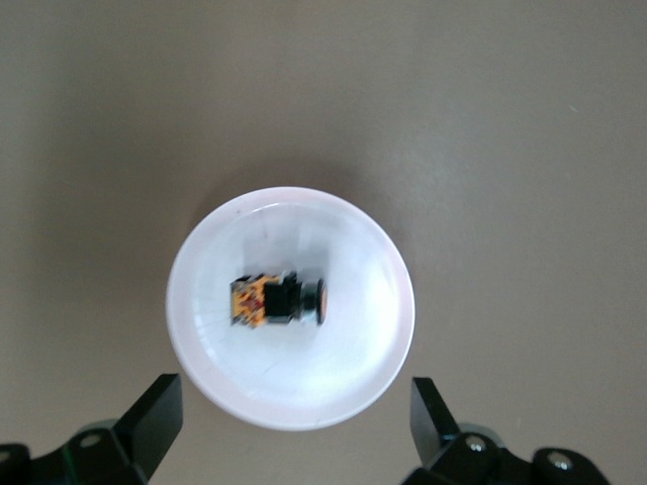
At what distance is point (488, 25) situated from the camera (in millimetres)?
276

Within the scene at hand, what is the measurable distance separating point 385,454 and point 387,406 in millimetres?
42

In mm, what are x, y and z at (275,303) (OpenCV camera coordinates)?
(-36, 43, 280)

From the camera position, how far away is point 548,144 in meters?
0.282

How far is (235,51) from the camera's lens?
11.42 inches

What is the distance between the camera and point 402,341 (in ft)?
0.961

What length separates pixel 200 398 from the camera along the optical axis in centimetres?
32.6

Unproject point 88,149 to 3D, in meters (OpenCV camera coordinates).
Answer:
(-0.188, -0.075, 0.307)

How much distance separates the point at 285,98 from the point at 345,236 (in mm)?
113

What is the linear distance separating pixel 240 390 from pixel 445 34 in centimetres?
31.1

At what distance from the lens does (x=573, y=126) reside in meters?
0.280

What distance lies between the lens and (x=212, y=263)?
306 mm

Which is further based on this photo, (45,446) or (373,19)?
(45,446)

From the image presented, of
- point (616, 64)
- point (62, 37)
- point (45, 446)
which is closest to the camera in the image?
point (616, 64)

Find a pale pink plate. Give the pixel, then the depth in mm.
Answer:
(354,358), 305 mm

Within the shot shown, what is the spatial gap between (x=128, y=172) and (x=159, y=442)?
9.39 inches

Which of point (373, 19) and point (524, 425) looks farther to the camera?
point (524, 425)

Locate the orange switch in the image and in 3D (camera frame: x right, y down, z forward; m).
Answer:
(278, 300), at (-0.034, 0.040, 0.280)

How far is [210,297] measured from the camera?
1.017 feet
